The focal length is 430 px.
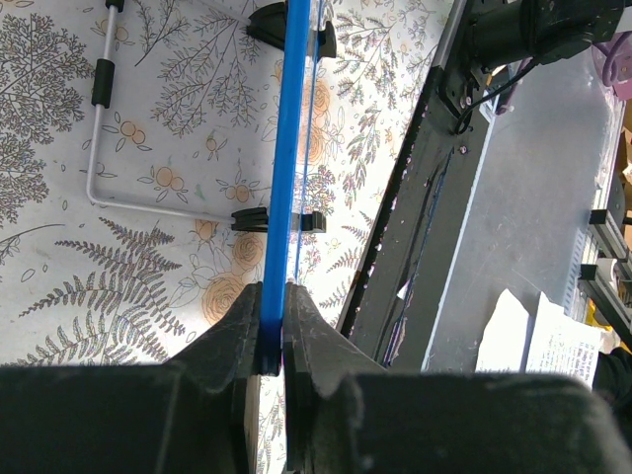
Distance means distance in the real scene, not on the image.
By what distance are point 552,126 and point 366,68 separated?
1.427 feet

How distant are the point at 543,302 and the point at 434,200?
11.91 inches

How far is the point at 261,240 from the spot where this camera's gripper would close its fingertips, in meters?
0.180

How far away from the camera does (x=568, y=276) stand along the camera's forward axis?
746 millimetres

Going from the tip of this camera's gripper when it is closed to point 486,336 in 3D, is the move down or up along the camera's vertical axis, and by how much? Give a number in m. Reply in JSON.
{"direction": "down", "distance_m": 0.106}

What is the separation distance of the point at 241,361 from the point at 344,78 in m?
0.351

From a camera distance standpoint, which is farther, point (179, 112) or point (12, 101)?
point (179, 112)

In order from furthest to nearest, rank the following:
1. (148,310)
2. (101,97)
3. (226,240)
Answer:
(226,240), (148,310), (101,97)

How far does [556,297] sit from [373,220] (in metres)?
0.461

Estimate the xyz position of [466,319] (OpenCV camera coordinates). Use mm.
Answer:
(180, 100, 525)

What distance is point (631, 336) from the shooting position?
3.071 feet

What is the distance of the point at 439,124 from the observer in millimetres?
484

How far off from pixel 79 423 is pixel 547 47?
526 mm

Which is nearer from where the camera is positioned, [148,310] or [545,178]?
[148,310]

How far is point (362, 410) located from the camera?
0.032 meters

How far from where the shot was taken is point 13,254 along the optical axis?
21.6 cm

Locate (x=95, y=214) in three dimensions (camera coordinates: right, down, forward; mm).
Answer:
(-132, -13, 244)

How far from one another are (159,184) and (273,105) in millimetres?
115

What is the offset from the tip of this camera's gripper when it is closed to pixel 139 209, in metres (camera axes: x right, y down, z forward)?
(-0.099, -0.038, 0.114)

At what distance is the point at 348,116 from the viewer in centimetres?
38.9

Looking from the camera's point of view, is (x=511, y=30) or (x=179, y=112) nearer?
(x=179, y=112)

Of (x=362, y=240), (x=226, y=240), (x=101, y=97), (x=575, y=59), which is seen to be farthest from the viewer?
(x=575, y=59)

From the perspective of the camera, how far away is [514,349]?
596 mm

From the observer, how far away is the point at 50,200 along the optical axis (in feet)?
0.748

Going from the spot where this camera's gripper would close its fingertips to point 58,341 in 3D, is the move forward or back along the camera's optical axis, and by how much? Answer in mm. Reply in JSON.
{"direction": "forward", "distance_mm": 82}

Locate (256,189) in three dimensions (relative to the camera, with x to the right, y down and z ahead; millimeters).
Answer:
(-46, -36, 322)

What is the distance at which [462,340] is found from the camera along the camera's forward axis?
51.8 cm
